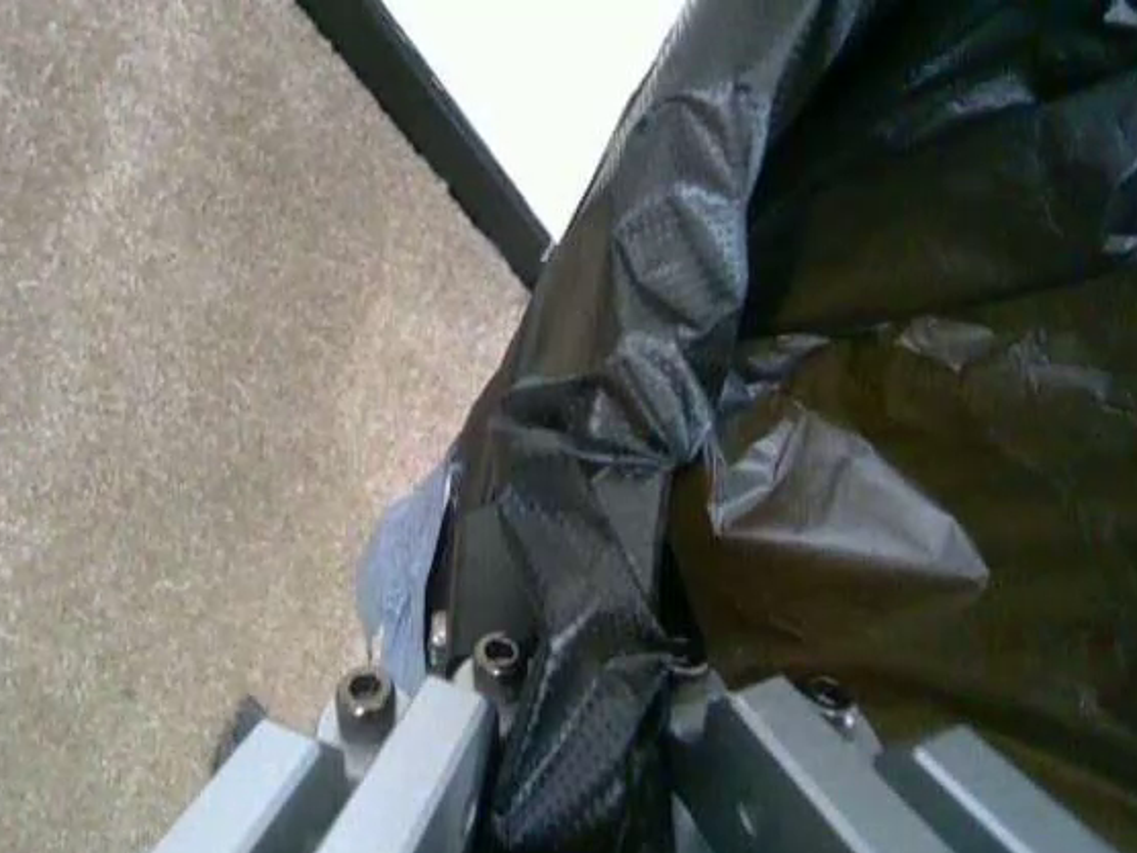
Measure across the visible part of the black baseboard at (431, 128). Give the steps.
Physical span ≈ 4.3 cm
Edge pixels: (413, 144), (456, 109)
Span in the image = √((456 - 413)² + (144 - 109)²) = 55 px
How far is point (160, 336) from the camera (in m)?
0.386
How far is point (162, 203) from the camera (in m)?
0.385
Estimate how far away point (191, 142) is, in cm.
39.5
